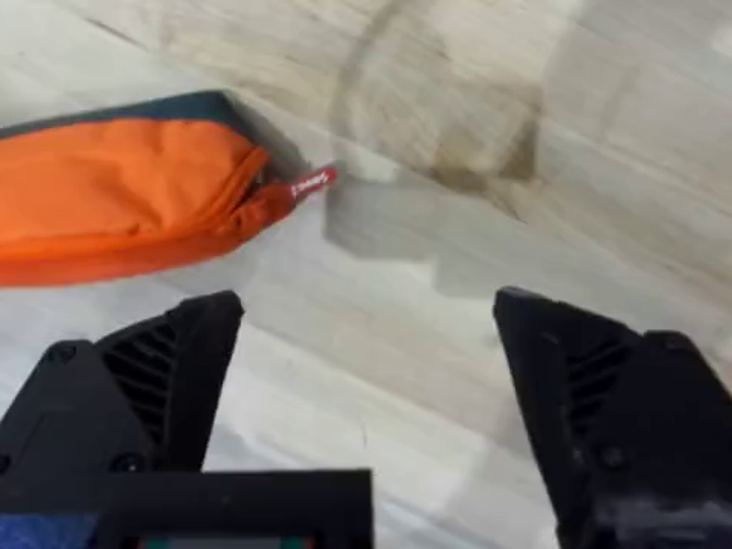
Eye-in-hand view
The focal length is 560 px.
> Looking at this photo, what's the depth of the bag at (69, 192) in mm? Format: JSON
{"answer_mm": 250}
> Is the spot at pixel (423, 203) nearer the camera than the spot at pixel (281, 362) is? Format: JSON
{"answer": true}
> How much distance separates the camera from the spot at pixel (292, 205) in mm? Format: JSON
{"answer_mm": 279}
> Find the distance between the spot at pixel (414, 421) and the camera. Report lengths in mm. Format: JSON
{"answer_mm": 358}
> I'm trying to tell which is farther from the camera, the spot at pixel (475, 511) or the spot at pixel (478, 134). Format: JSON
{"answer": "spot at pixel (475, 511)"}
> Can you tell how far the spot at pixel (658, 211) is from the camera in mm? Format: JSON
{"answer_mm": 270}
